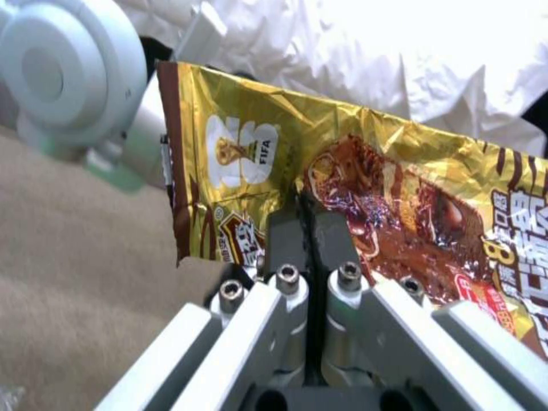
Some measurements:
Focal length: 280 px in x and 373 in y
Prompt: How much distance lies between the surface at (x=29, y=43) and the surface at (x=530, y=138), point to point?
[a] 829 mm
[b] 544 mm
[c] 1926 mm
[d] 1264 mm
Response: d

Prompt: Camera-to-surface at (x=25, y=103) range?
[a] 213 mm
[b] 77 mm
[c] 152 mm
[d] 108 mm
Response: a

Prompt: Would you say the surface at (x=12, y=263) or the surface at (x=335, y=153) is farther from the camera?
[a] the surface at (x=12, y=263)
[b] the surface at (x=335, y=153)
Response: a

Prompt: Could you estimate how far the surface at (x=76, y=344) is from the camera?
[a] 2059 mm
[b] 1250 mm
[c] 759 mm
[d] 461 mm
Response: d

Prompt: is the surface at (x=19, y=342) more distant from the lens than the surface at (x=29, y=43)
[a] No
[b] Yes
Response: b

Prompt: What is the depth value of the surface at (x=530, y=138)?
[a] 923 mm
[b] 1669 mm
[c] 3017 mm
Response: a

